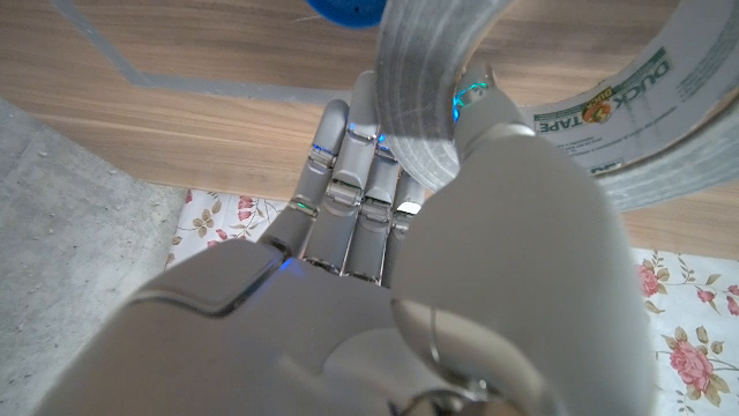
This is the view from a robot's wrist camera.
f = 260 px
**Which is at a greater distance from the camera, the point at 572,331 or the point at 389,207?**
the point at 389,207

**Check which of the point at 350,240 and the point at 101,313 is farther from the camera.**
the point at 101,313

**Distance of the point at 311,255 from the lens (cm)?**
approximately 10.8 centimetres

